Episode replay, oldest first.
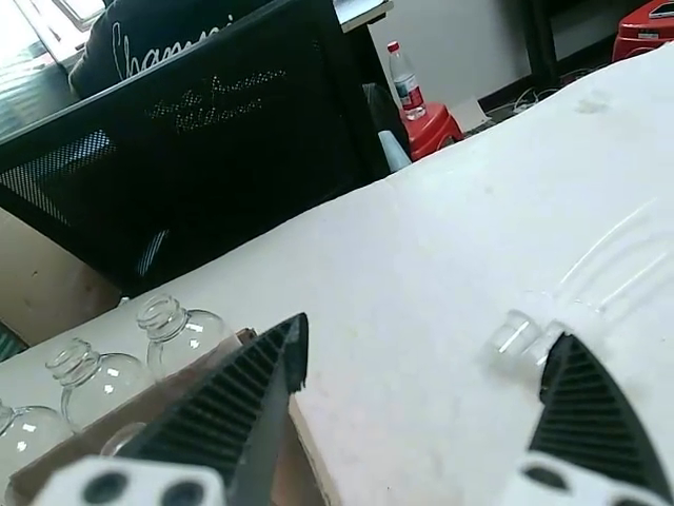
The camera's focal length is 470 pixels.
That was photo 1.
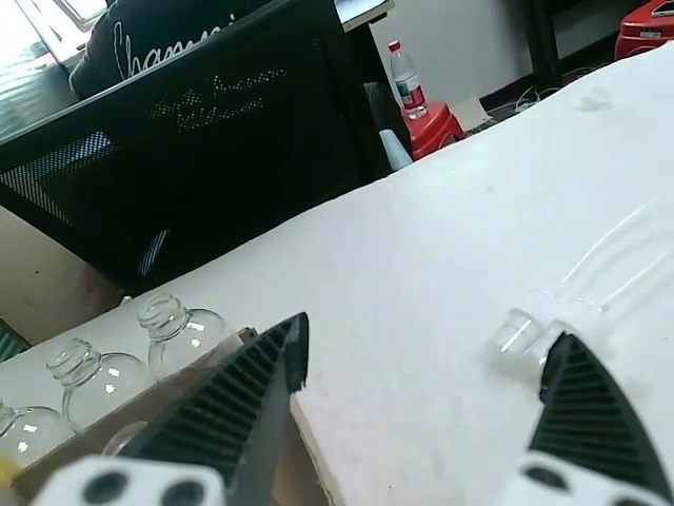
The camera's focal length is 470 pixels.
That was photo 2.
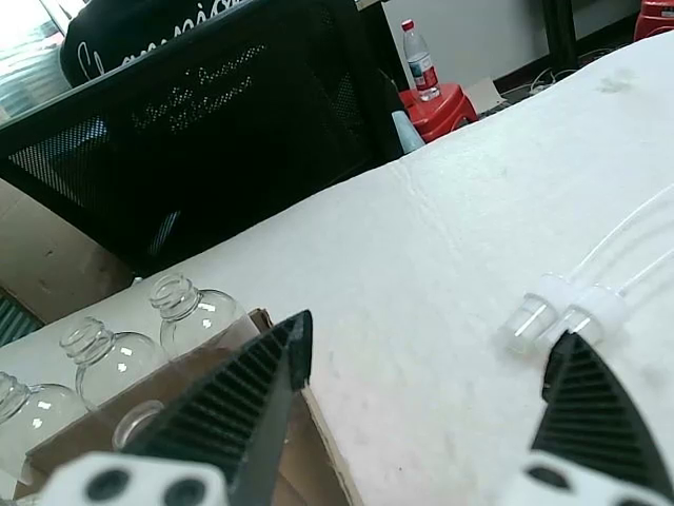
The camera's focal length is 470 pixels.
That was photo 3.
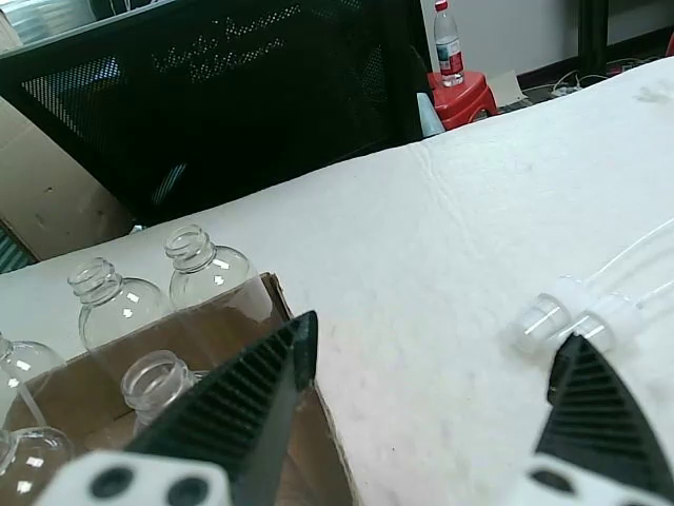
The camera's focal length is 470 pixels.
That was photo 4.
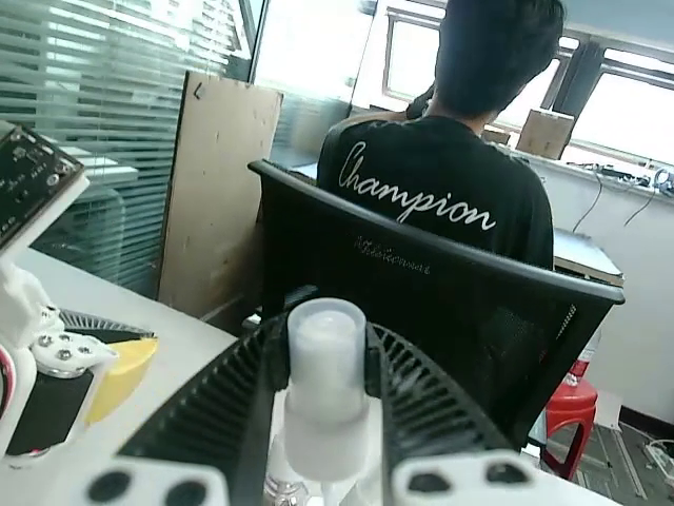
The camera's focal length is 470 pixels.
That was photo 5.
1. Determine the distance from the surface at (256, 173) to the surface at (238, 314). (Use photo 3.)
Approximately 0.465 metres
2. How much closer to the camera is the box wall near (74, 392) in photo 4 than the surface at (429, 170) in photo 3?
0.184 metres
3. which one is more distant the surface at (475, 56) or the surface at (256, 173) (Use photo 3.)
The surface at (475, 56)
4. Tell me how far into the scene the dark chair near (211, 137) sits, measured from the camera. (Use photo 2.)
Approximately 0.593 metres
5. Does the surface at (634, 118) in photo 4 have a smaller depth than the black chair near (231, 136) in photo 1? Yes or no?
Yes
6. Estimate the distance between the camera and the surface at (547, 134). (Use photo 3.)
Approximately 0.419 metres
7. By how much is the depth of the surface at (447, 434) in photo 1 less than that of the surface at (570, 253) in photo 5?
1.371 metres
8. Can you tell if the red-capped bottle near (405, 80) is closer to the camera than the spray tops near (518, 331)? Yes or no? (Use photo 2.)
No
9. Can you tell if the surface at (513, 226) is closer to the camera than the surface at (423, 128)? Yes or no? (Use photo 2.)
Yes
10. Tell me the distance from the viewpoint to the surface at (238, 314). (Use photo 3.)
Approximately 0.232 metres
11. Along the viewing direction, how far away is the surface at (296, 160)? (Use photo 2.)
Approximately 0.670 metres
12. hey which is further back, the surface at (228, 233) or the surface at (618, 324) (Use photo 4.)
The surface at (228, 233)
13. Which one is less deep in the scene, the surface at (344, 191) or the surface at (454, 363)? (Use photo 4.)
The surface at (454, 363)
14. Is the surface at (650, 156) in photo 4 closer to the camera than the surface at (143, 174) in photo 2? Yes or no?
Yes
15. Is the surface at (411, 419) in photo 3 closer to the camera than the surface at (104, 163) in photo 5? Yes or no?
Yes
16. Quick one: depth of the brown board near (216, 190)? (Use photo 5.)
Approximately 1.589 metres
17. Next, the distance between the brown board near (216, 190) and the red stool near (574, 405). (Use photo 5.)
Approximately 1.352 metres
